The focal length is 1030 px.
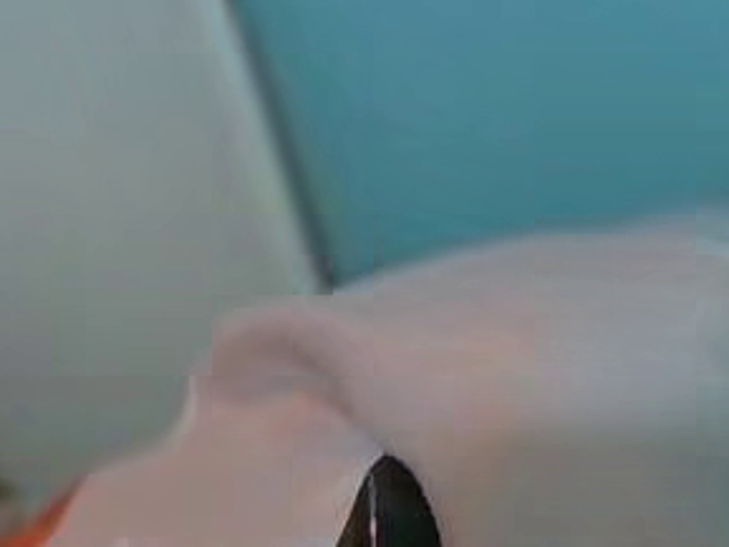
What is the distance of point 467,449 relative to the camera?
3.31 inches

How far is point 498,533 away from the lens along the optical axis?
7.6cm

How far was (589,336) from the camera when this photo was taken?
0.341 ft

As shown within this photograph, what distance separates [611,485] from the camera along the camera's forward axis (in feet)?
0.258

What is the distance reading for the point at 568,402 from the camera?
0.089 metres

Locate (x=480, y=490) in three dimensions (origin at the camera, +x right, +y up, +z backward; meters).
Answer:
(0.009, -0.017, -0.079)

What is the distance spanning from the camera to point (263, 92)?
31.6 cm

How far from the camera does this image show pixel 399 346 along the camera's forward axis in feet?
0.367

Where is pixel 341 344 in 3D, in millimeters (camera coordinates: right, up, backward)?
(-3, -9, -124)

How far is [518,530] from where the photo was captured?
7.6 centimetres

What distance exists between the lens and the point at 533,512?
0.251 ft
